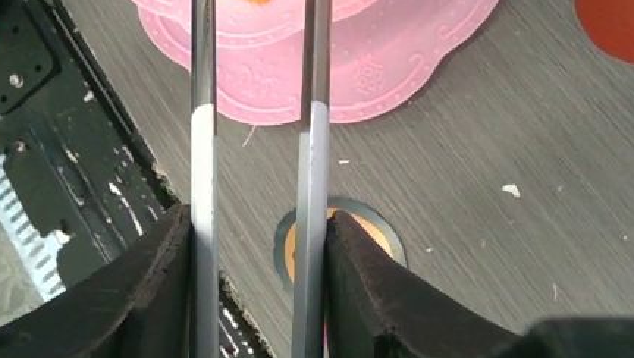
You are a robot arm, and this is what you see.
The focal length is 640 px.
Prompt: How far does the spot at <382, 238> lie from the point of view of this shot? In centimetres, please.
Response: 42

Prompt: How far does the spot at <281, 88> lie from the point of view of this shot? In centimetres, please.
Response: 43

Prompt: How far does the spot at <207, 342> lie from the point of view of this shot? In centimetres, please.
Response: 13

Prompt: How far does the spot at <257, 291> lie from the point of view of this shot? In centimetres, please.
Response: 44

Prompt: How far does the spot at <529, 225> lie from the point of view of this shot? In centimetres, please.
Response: 40

